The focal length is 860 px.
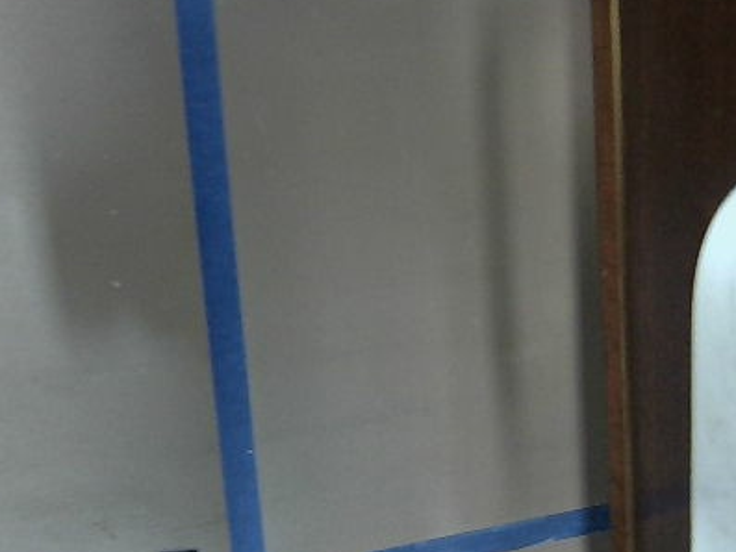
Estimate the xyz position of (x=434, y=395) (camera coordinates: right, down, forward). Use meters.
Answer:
(0.021, 0.037, 0.268)

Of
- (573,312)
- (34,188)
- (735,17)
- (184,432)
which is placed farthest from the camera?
(573,312)

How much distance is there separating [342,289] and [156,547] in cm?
9.2

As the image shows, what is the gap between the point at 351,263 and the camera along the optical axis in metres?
0.253

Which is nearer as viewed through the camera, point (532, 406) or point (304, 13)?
point (304, 13)

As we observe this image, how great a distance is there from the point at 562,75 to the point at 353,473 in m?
0.138

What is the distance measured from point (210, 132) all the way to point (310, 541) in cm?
12.8

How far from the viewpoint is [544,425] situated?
28.1cm

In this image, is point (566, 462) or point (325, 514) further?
point (566, 462)

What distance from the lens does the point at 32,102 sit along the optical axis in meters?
0.221

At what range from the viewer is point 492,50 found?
251mm

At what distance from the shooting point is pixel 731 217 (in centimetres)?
13.2

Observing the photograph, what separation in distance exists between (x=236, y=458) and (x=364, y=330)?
5.3 centimetres

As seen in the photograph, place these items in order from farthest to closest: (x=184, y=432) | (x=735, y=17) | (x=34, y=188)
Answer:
1. (x=184, y=432)
2. (x=34, y=188)
3. (x=735, y=17)

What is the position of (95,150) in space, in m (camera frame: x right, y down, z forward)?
(-0.072, -0.033, 0.227)

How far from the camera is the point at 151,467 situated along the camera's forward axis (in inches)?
9.79

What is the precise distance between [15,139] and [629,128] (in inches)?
6.61

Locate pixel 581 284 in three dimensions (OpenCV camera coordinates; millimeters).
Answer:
(69, 3, 275)

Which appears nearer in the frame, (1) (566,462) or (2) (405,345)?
(2) (405,345)

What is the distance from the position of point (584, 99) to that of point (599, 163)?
0.021m

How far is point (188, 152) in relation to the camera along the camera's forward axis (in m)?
0.234

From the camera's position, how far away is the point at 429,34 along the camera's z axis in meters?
0.245

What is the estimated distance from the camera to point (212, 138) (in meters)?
0.235
